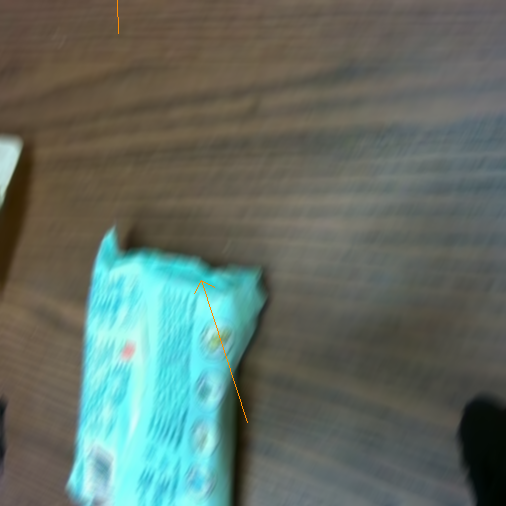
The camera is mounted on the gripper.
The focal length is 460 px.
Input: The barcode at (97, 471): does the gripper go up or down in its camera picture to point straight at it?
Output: down
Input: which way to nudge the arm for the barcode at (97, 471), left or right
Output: left
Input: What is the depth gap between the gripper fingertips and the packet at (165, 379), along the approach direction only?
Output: about 6.9 centimeters
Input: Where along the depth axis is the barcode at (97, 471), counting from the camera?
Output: about 19.2 centimeters
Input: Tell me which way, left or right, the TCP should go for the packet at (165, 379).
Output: left
